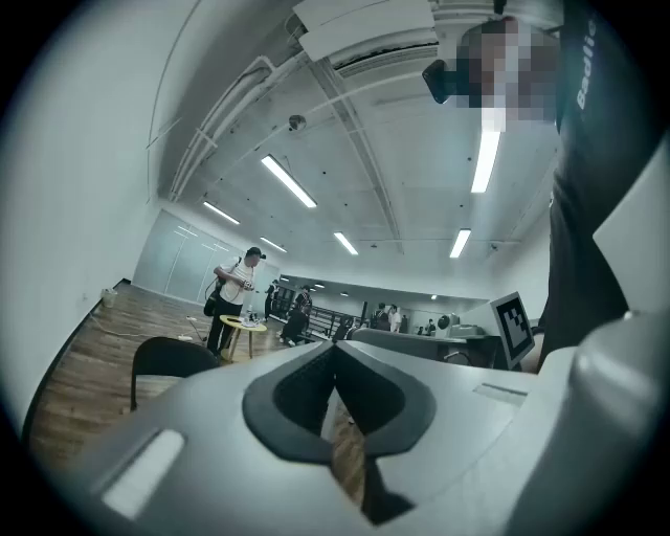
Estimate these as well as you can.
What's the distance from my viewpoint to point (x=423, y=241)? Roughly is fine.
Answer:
The camera is 3.77 m from point (x=423, y=241).
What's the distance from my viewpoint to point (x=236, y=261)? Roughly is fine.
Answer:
The camera is 1.90 m from point (x=236, y=261).
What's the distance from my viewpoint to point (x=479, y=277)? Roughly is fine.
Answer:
The camera is 3.53 m from point (x=479, y=277).
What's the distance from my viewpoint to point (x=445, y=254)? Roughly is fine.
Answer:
The camera is 4.02 m from point (x=445, y=254).
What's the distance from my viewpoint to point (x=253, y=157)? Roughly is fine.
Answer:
The camera is 2.67 m from point (x=253, y=157).
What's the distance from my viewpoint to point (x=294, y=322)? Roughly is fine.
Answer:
The camera is 3.29 m from point (x=294, y=322).
